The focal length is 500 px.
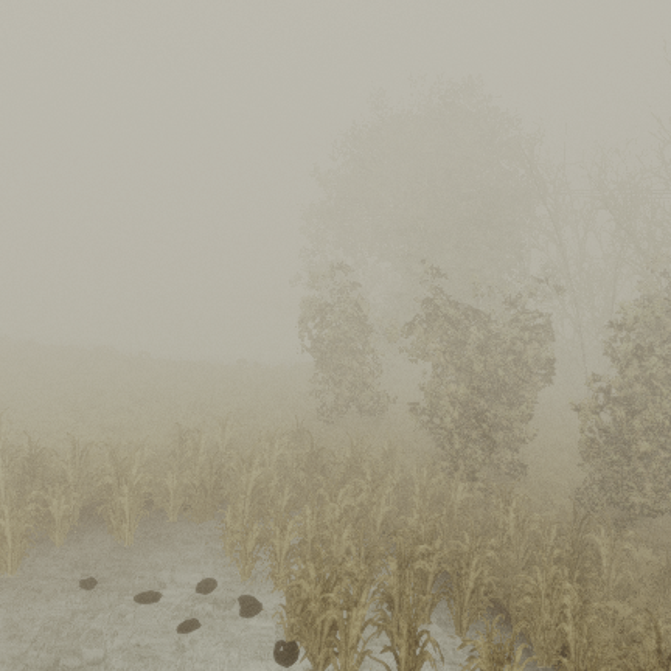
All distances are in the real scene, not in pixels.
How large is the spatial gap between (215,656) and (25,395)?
14.7 meters

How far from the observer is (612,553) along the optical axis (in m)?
10.2

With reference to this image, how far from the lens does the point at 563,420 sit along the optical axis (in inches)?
809

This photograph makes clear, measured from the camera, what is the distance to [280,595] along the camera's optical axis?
33.4 ft

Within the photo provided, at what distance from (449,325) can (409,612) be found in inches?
336

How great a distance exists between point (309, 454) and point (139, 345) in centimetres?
2319

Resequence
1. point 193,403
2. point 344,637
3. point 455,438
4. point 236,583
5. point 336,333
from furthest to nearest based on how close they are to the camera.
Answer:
1. point 193,403
2. point 336,333
3. point 455,438
4. point 236,583
5. point 344,637

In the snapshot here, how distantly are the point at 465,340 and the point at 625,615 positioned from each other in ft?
23.6

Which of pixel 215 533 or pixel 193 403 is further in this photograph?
pixel 193 403

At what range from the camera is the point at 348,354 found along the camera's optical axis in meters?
17.9

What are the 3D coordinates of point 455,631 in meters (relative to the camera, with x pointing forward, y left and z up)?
(9.28, -2.11, -5.07)

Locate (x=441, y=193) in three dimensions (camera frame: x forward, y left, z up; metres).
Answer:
(24.67, -5.48, 7.33)

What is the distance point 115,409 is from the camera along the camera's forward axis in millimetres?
18671

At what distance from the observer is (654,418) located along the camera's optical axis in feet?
37.7

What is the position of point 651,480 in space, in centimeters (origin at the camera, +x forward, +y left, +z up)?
(1198, -742, -334)

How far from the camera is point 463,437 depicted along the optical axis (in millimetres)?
12949

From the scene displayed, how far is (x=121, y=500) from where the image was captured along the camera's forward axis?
35.4 feet

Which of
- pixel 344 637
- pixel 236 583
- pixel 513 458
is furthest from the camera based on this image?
pixel 513 458

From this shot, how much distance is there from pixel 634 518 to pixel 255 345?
27.9 meters

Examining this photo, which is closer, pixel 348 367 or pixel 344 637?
pixel 344 637

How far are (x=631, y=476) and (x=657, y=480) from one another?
1.99 feet

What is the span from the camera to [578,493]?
13338mm

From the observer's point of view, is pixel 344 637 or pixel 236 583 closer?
pixel 344 637
